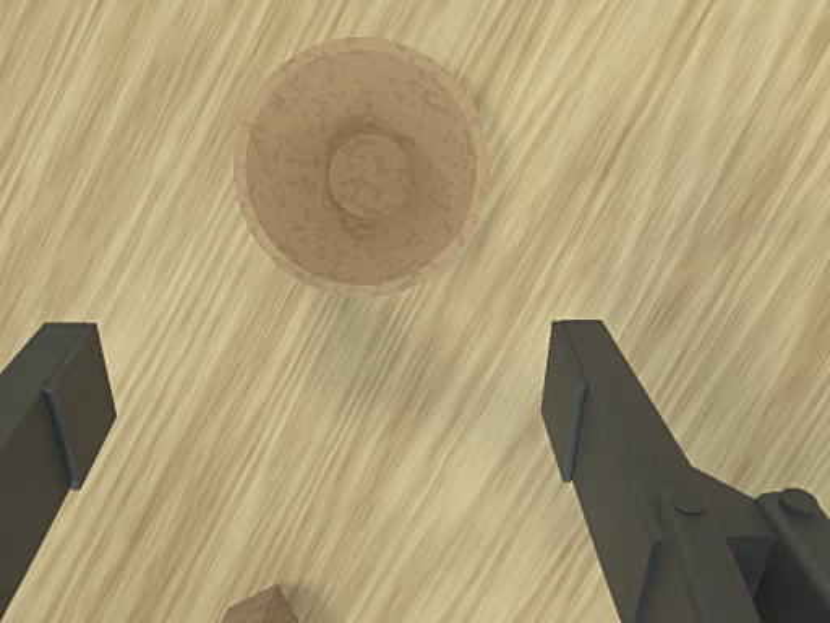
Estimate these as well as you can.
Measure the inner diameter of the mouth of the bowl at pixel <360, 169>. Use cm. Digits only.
7.3
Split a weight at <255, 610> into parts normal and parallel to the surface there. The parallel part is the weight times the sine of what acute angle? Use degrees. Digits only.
90
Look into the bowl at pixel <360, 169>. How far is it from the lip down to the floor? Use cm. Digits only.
3.4
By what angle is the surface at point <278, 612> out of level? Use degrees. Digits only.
90
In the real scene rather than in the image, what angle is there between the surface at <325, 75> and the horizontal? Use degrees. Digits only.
58
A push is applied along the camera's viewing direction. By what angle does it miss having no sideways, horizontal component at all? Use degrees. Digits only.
7
